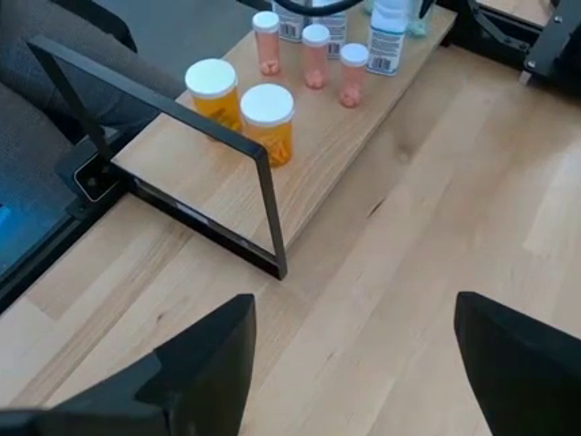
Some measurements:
If this photo were printed on thin paper and held up to a light, would the bottle near <333, 20> look to the right or left of the black frame bar near <49, 51> when seen from the back?
left
From the camera, which is not to the right of the other, the black frame bar near <49, 51> or the bottle near <333, 20>?
the black frame bar
If both were the same real size, which would look smaller in the photo: the bottle near <333, 20> or the black frame bar near <49, 51>?
the bottle
